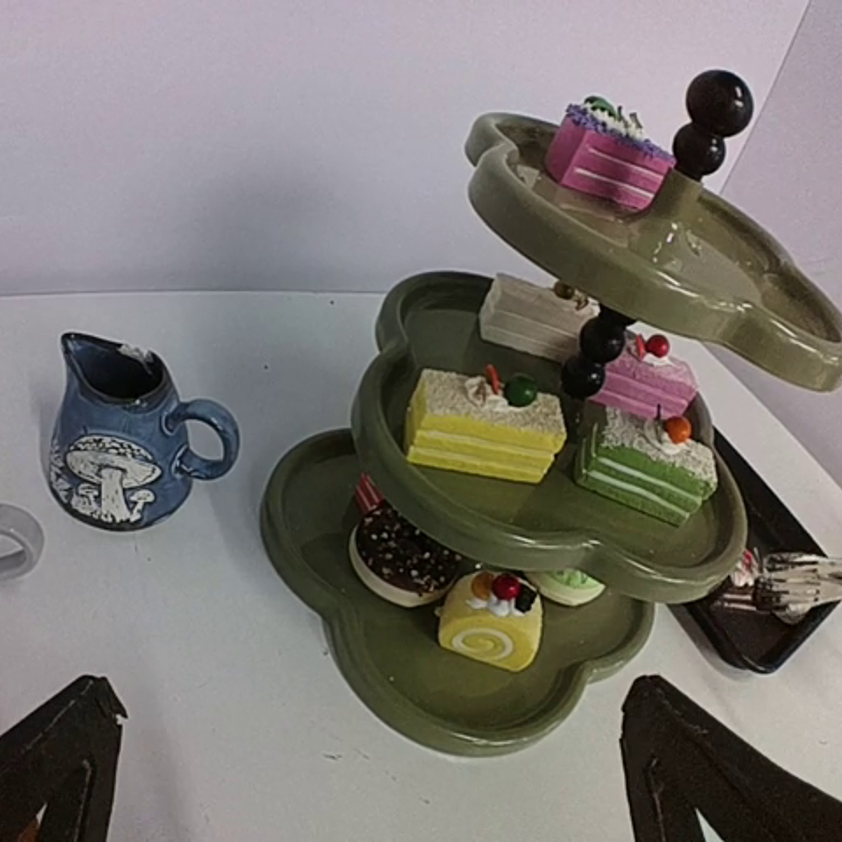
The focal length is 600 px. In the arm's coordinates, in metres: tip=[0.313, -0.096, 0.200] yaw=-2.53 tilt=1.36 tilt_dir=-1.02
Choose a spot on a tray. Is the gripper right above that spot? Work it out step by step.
Tray: pixel (458, 706)
Going straight down, the gripper lands: below the picture
Offset right in the picture ~ 0.106 m
Offset up in the picture ~ 0.097 m
Picture right, in the arm's axes = (cos(yaw), sin(yaw)) = (cos(-2.53), sin(-2.53)) = (-0.819, -0.574)
Picture up, in the arm's axes = (-sin(yaw), cos(yaw)) = (0.574, -0.819)
Move = offset right * picture right + offset up * picture up = 0.106 * (-0.819, -0.574) + 0.097 * (0.574, -0.819) = (-0.031, -0.140) m
Target = tip + move = (0.313, -0.096) + (-0.031, -0.140) = (0.282, -0.236) m
Length of the move = sqrt((-0.031)**2 + (-0.140)**2) = 0.143 m
Lined up (within 0.02 m)? 0.143 >= 0.02, so no
